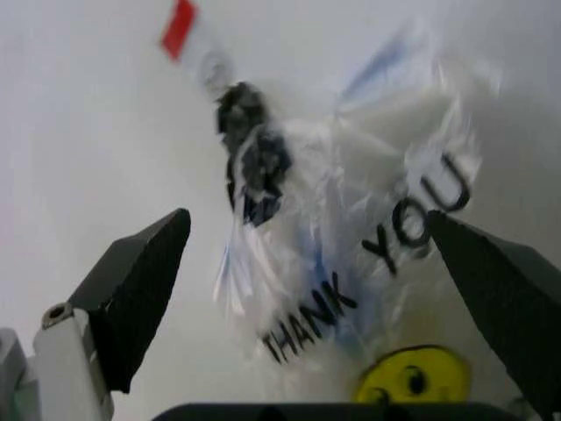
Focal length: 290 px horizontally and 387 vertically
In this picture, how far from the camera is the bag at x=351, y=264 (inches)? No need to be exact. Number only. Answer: 9
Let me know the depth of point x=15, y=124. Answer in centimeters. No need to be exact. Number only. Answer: 40
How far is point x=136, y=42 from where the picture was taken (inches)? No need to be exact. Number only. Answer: 12
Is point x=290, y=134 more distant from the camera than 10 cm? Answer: Yes
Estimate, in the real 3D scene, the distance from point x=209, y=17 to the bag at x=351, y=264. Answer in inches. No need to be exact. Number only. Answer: 9
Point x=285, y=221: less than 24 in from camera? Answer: Yes
